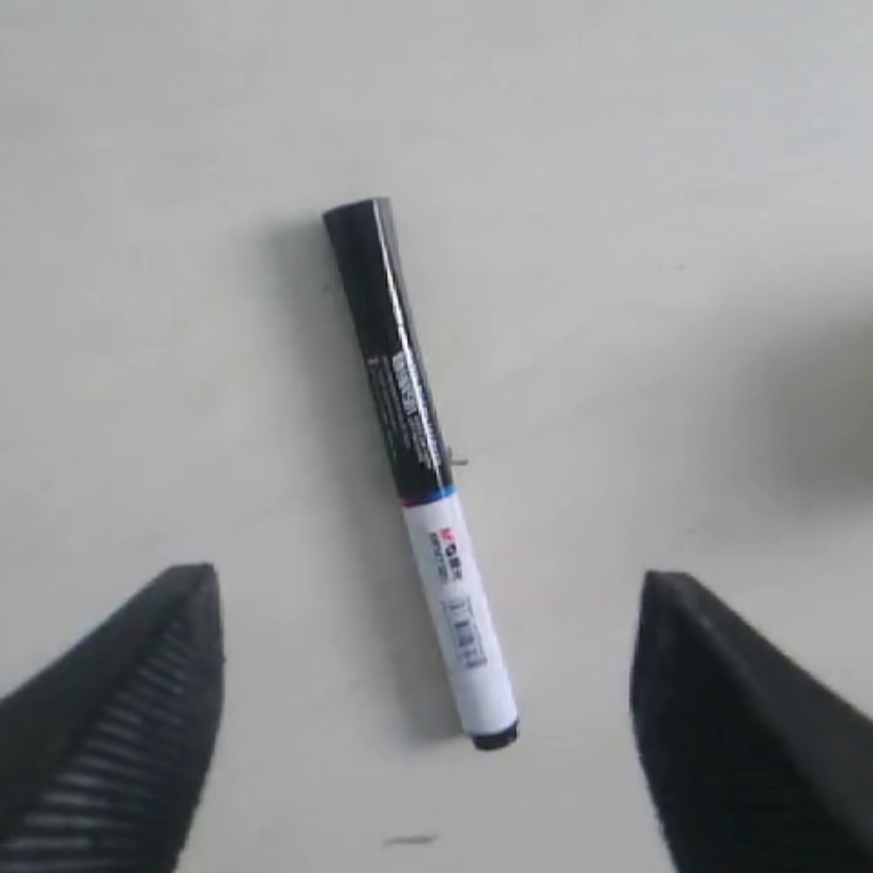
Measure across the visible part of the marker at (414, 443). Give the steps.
Real size ≈ 14.6 cm
Opposite edges: (354, 202), (492, 749)
Size in the image = √((492 − 354)² + (749 − 202)²) = 564 px
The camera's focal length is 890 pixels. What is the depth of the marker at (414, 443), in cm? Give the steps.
Depth = focal length × real size ÷ size in the image = 890 × 14.6 ÷ 564 = 23.0 cm
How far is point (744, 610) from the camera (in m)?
0.254
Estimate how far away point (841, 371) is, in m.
0.251
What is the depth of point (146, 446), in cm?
22.5
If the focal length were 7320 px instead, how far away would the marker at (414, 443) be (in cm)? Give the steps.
Depth = focal length × real size ÷ size in the image = 7320 × 14.6 ÷ 564 = 189.5 cm
